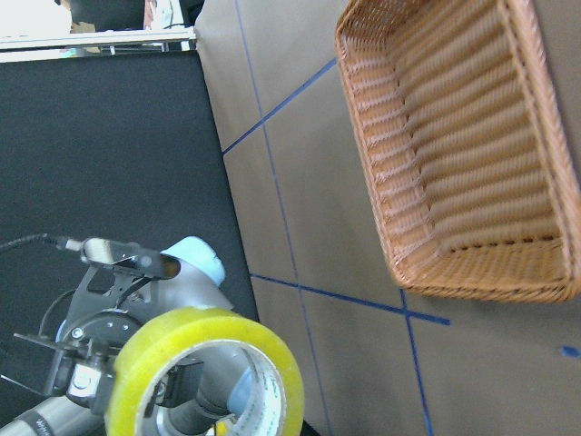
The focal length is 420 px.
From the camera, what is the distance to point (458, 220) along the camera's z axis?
483 millimetres

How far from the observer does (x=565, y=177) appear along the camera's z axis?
0.309 meters

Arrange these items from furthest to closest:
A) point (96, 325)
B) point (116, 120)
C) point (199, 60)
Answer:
point (199, 60), point (116, 120), point (96, 325)

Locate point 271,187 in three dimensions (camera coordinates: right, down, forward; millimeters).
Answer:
(-48, -71, 1024)

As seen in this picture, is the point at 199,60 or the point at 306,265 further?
the point at 199,60

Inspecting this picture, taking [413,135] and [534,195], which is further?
[413,135]

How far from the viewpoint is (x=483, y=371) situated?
1.691 ft

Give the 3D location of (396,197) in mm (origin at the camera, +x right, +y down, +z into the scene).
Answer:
(132, -24, 530)

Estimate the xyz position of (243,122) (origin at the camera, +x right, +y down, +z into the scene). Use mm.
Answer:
(-126, -249, 1105)

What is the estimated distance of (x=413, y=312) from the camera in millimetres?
618

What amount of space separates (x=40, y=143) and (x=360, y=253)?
99.5 centimetres

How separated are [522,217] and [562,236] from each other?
9.3 centimetres

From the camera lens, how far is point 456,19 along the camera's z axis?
428 mm

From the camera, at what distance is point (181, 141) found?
1335mm

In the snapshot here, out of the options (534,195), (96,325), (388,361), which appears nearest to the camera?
(96,325)

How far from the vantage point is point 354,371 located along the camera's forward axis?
0.833m

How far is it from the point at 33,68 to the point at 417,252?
120.4 centimetres

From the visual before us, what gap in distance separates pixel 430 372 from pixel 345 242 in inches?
10.07

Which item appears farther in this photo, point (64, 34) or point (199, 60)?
point (199, 60)

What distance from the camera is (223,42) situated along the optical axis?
3.657 feet

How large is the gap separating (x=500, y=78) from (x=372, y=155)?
6.79 inches

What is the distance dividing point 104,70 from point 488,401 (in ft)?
4.200

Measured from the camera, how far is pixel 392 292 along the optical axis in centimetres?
65.7
